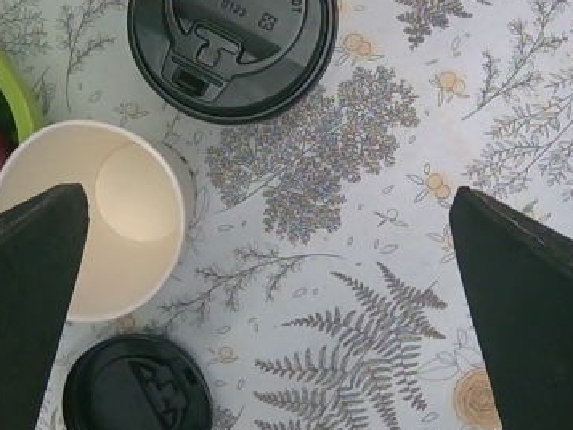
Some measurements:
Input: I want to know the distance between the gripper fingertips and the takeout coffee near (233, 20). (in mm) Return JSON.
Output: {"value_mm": 130}
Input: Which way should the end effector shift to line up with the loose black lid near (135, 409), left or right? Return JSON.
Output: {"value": "left"}
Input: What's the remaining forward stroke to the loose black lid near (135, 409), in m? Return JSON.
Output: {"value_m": 0.028}
